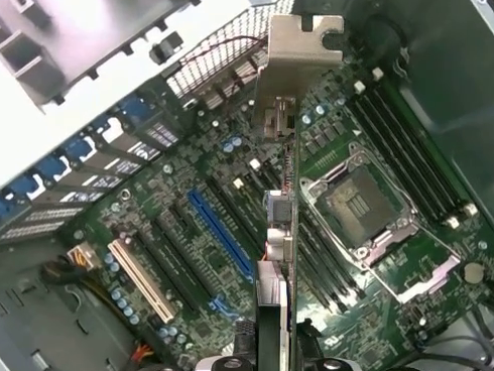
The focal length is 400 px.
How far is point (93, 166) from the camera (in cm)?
26.4
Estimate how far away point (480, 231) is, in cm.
36.8
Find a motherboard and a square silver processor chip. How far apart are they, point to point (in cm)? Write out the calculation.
Motherboard: pixel (399, 254), depth ≈ 36.6 cm
Square silver processor chip: pixel (356, 211), depth ≈ 36.3 cm
Gap across the image ≈ 5.7 cm
Depth gap = 36.6 - 36.3 = 0.3 cm
Distance = √(gap across the image² + depth gap²) = √(5.7² + 0.3²) = 5.7 cm
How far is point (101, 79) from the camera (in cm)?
20.7
